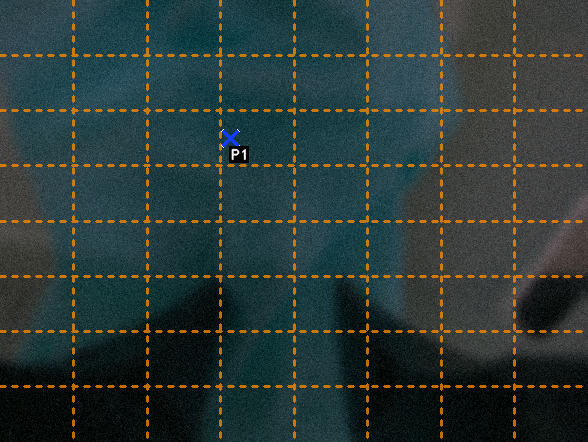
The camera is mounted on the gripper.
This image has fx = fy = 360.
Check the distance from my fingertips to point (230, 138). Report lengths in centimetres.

6.4 cm

